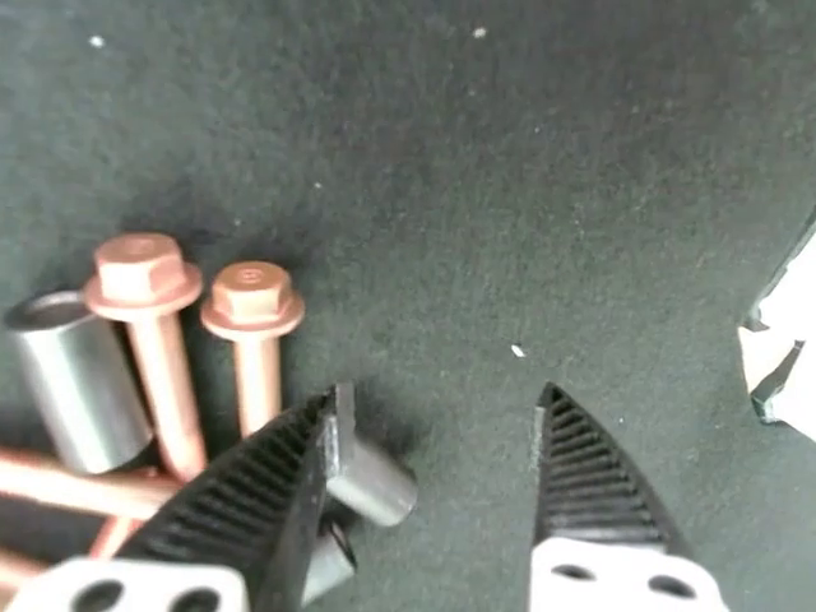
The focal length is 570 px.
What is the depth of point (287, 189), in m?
0.13
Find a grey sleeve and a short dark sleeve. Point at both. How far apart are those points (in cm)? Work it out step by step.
Grey sleeve: pixel (75, 381), depth ≈ 12.4 cm
Short dark sleeve: pixel (372, 480), depth ≈ 16.6 cm
Offset across the image ≈ 7.0 cm
Depth offset = 16.6 - 12.4 = 4.2 cm
Straight-line distance = √(offset across the image² + depth offset²) = √(7.0² + 4.2²) = 8.2 cm
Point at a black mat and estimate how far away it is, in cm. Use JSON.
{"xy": [511, 167], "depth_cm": 15.1}
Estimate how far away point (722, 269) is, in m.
0.19
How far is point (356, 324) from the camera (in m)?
0.15
